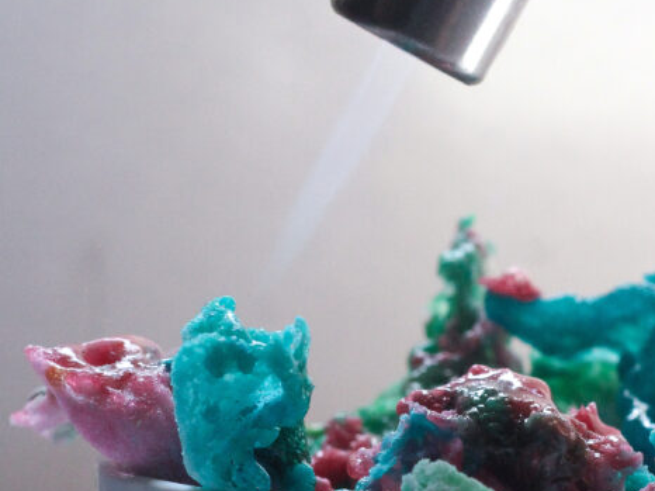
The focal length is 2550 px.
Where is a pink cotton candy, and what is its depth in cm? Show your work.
Pixel: (110, 403)
Edge pixels: (26, 349), (187, 476)
Apparent span = √((187 − 26)² + (476 − 349)²) = 205 px
Physical span ≈ 2.7 cm
Distance from the camera = focal length × physical span / apparent span = 2550 × 2.7 / 205 = 33.6 cm
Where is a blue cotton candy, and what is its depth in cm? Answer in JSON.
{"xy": [243, 404], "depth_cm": 31.0}
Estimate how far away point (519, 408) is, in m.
0.32
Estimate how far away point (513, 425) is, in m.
0.32
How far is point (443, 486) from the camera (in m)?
0.30
